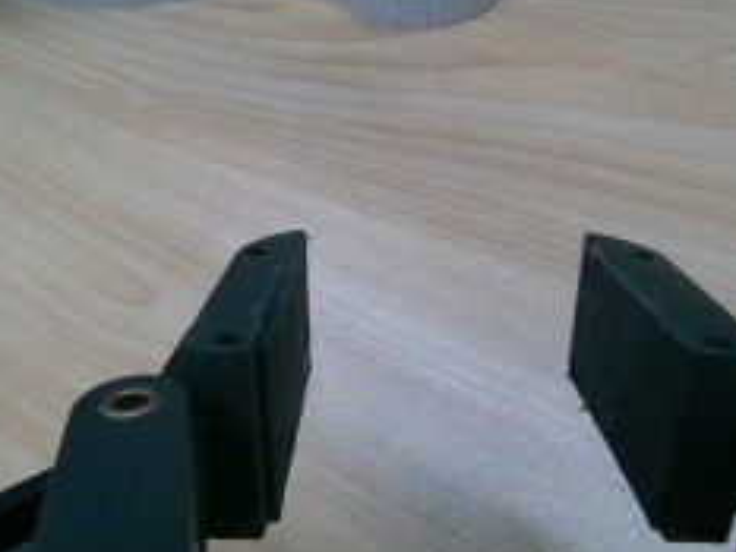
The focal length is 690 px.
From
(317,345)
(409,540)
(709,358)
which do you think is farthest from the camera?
(317,345)

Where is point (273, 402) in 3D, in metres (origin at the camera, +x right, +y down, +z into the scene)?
(-0.011, 0.014, 0.079)

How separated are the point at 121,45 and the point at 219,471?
0.215 metres

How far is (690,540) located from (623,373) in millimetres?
21

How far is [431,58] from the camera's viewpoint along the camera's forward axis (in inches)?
8.73

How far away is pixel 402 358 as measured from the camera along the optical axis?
0.152m

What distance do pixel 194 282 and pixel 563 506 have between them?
0.101m

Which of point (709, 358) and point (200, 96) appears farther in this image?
point (200, 96)

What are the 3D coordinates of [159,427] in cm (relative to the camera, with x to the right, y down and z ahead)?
(-2.0, 1.4, 6.6)

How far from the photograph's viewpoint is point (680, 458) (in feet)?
0.247

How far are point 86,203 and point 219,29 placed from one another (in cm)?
8.9

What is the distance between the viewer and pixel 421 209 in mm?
180

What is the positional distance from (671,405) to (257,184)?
0.140 m

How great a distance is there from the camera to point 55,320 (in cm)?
17.1

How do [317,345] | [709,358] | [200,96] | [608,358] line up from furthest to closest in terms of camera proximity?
[200,96] > [317,345] > [608,358] > [709,358]

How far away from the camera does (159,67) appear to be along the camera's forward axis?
237mm

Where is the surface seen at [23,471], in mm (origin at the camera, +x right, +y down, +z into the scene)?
(-72, 41, 146)

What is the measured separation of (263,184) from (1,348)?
7.8 cm

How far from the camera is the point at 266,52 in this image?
0.773 ft

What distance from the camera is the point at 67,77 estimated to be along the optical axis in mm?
240

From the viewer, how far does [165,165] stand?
204mm

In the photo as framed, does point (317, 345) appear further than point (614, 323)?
Yes

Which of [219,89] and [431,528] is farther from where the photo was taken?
[219,89]
